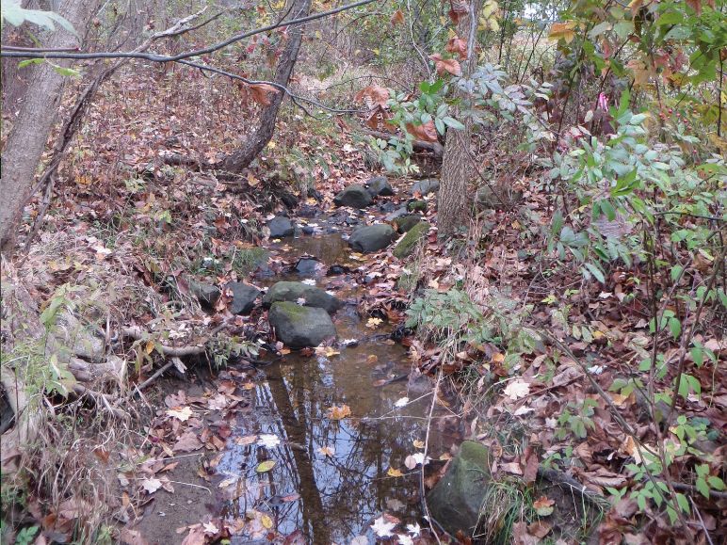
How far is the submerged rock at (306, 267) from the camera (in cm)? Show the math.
Endpoints: (294, 267), (322, 267)
True size ≈ 35.5 cm
Apparent size = 322 − 294 = 28 px
Focal length ≈ 570 px
Distance from the camera = focal length × true size / apparent size = 570 × 35.5 / 28 = 722.7 cm
